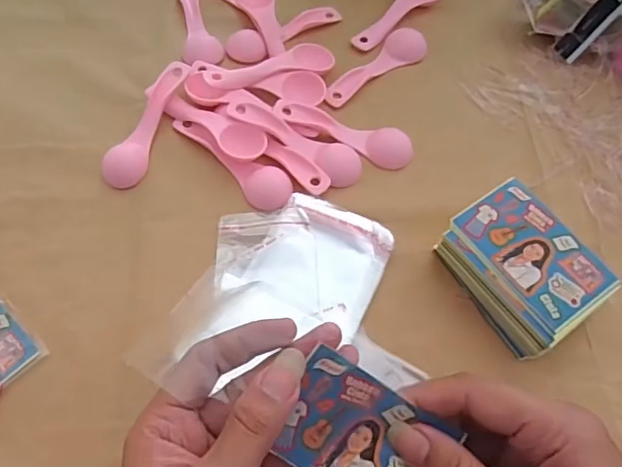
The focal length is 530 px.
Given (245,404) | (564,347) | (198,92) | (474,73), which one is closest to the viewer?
(245,404)

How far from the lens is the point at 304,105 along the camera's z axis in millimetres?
413

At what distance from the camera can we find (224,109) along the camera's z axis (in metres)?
0.401

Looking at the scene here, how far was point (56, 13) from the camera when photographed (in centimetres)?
46.7

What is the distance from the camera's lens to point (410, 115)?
43.5cm

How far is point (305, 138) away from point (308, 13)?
5.87 inches

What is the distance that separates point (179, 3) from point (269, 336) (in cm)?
35.8

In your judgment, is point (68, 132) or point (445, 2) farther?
point (445, 2)

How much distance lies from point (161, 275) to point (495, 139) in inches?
11.05

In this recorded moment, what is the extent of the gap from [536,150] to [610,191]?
0.059 m

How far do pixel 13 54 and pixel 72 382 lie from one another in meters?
0.302

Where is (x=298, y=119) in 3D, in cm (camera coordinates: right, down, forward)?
(-1.0, -8.9, 40.9)

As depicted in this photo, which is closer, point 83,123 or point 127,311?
point 127,311

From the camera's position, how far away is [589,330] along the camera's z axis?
36.7cm

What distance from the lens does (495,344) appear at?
35.5 centimetres

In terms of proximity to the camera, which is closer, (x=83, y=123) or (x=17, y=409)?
(x=17, y=409)

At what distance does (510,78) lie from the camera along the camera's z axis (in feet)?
1.508

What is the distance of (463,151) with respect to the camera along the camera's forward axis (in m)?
0.425

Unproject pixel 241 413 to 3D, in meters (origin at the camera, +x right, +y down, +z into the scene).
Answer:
(-0.031, 0.080, 0.234)

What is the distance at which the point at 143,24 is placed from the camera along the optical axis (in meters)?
0.467

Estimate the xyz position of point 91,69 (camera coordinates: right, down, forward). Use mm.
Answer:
(-193, -144, 446)

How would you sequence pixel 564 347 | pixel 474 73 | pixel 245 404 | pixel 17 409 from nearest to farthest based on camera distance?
pixel 245 404
pixel 17 409
pixel 564 347
pixel 474 73

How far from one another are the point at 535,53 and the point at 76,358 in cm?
44.4
